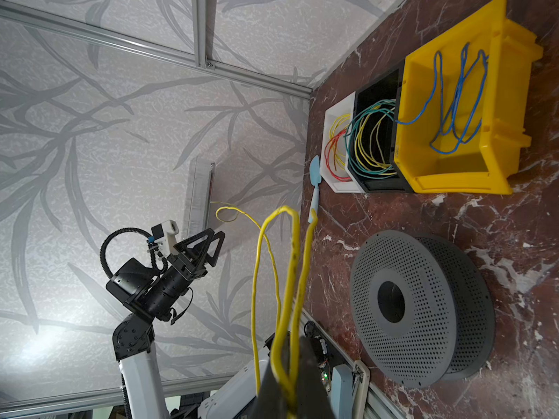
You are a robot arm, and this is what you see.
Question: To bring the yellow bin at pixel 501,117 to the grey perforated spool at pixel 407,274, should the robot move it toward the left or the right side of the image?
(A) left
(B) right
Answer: A

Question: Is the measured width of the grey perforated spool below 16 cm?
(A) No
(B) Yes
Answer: A

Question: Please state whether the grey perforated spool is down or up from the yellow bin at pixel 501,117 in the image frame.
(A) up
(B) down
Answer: B

